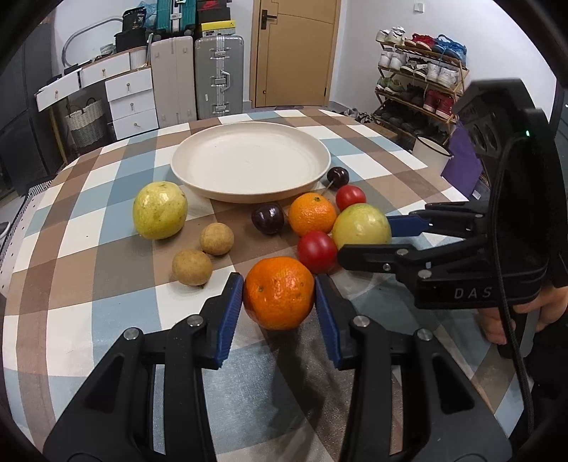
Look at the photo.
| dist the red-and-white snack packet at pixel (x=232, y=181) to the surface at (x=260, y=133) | Red-and-white snack packet not found. |
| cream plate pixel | (x=250, y=161) |
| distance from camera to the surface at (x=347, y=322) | 7.9 cm. |
